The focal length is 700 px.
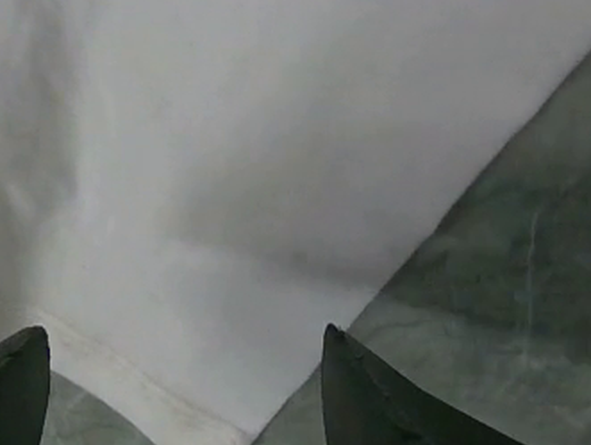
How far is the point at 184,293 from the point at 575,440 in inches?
3.98

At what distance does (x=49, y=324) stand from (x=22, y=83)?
7.4 centimetres

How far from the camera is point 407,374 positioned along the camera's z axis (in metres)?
0.176

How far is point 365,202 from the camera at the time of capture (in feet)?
0.524

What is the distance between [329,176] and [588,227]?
5.3cm

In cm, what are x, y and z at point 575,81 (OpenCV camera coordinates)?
(5.1, -2.6, 13.8)

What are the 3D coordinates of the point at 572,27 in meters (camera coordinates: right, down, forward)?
(0.049, -0.035, 0.134)

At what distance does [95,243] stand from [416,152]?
0.089 m

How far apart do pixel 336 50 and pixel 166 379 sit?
0.106m

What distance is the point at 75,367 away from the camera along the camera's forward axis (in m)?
0.209

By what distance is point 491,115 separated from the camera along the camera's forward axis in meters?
0.144

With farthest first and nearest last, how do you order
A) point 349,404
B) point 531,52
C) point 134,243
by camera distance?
1. point 134,243
2. point 531,52
3. point 349,404

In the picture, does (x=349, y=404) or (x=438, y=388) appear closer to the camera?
(x=349, y=404)

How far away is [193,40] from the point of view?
15.4 centimetres

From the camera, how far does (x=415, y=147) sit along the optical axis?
151mm

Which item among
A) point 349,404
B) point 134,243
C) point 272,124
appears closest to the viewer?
point 349,404

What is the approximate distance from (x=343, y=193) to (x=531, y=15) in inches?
2.01

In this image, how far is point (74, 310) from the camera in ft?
0.651

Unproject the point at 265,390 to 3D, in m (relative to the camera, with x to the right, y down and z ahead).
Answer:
(-0.008, 0.046, 0.191)

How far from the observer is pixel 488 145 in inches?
5.79

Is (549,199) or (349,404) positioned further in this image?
(549,199)

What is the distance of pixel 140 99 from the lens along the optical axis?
0.164 metres

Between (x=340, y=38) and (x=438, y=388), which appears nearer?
(x=340, y=38)
